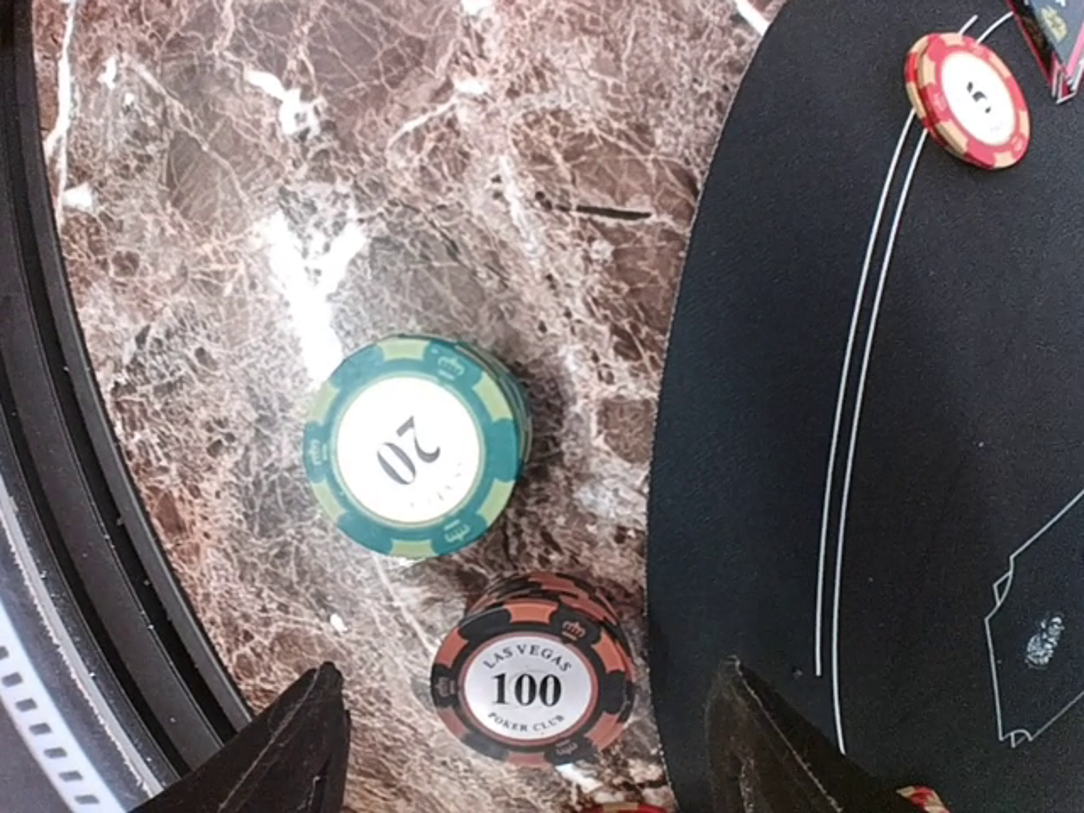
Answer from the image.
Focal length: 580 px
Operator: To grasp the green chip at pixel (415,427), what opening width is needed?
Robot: The width of the green chip at pixel (415,427) is 39 millimeters.
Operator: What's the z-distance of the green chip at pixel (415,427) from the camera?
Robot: In camera coordinates, the green chip at pixel (415,427) has a depth of 100 millimeters.
